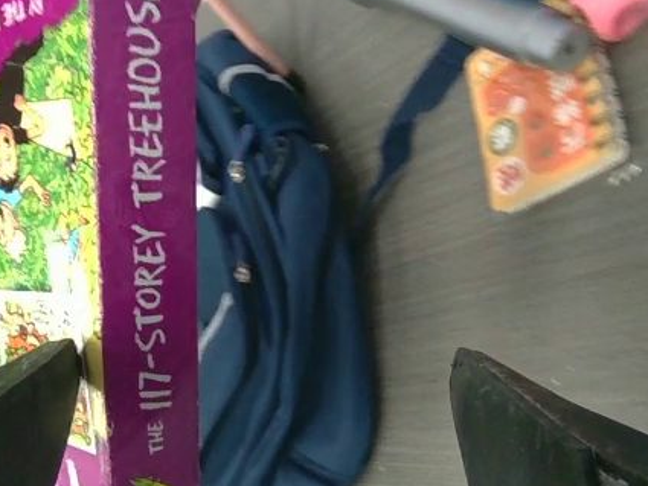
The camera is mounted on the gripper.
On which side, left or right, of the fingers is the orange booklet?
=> Right
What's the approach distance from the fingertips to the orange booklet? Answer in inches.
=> 8.4 inches
